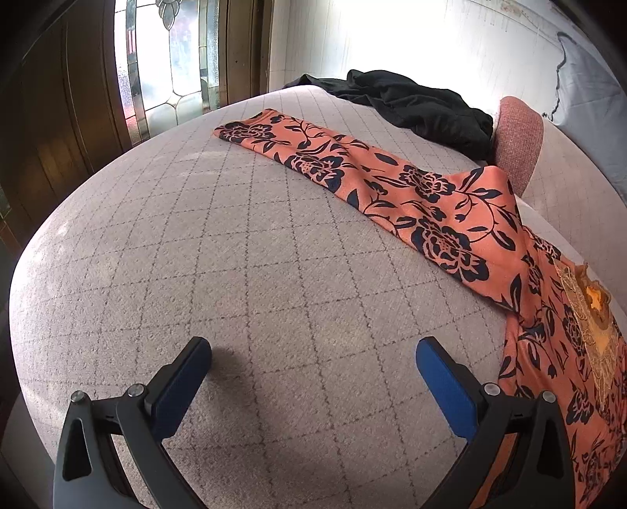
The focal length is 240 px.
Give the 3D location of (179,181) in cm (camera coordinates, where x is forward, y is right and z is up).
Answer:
(20.8, -13.8, 9.0)

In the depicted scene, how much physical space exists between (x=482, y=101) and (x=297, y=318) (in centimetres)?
60.5

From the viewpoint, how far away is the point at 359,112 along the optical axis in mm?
379

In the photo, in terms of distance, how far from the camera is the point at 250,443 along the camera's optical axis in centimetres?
8.8

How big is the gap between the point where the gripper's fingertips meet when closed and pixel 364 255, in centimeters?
7.1

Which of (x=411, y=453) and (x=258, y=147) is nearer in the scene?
(x=411, y=453)

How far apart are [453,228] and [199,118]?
17.02 inches

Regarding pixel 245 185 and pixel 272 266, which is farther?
pixel 245 185

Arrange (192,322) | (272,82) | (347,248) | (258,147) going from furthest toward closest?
(272,82) → (258,147) → (347,248) → (192,322)

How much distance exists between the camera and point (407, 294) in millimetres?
155

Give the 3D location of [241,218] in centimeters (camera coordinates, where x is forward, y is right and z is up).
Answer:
(18.3, -5.7, 4.0)

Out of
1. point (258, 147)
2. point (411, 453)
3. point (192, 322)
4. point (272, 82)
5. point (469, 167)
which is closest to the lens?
point (411, 453)

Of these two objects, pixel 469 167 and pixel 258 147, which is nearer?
pixel 258 147

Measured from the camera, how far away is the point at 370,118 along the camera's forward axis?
0.37m

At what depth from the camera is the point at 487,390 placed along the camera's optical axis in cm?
6.2

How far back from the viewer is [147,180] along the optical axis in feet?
0.68

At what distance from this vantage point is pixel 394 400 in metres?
0.11

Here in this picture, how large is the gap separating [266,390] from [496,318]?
0.18 m

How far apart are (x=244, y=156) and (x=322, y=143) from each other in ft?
0.30

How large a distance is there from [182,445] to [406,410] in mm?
117

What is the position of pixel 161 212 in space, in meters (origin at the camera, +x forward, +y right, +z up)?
(0.176, -0.133, 0.049)

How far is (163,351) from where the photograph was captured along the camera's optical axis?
0.11 meters

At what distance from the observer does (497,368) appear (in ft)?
0.40

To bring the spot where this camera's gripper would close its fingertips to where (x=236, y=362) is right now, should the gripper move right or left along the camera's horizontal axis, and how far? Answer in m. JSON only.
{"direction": "left", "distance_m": 0.039}

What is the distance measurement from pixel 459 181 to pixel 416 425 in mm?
252

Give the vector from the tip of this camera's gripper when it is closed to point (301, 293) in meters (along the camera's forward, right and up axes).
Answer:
(0.017, -0.007, 0.020)

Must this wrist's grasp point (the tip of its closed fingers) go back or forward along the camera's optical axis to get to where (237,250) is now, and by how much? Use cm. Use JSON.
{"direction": "forward", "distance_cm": 3.3}
